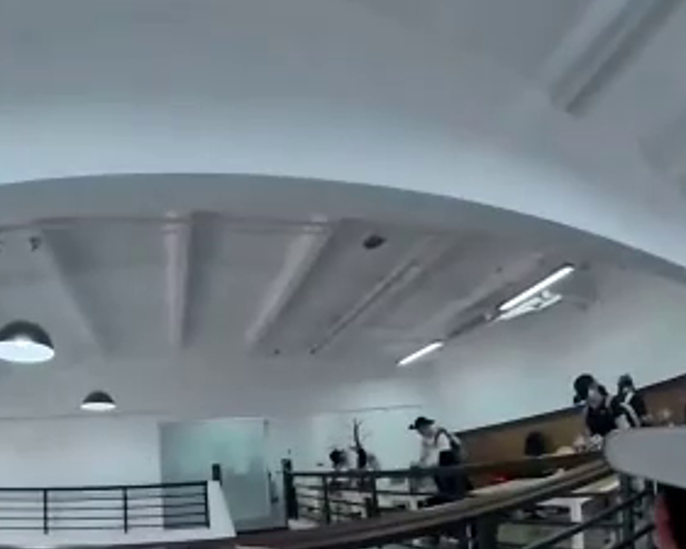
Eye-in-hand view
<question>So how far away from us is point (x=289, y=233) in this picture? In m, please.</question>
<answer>Roughly 4.44 meters</answer>
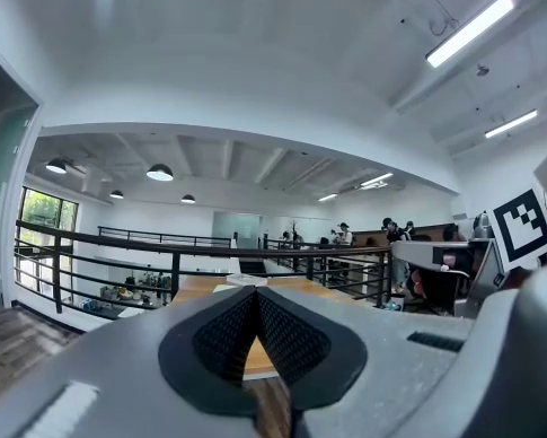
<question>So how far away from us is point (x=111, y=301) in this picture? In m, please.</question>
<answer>Roughly 1.10 meters</answer>
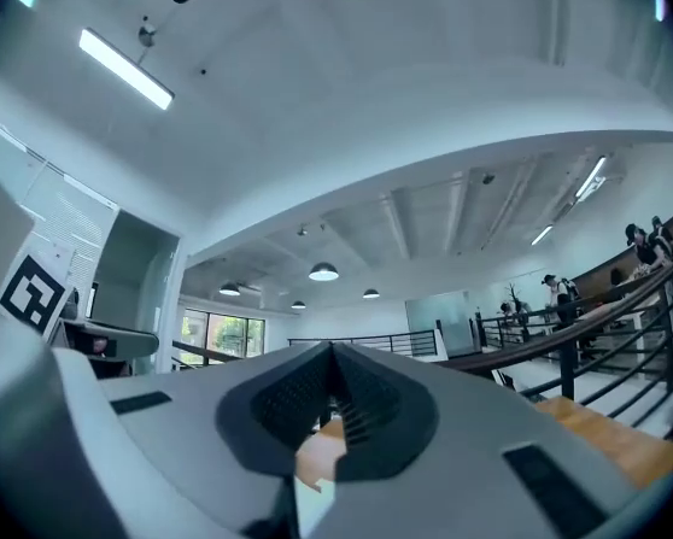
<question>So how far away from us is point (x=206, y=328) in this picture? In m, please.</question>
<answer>Roughly 5.21 meters</answer>
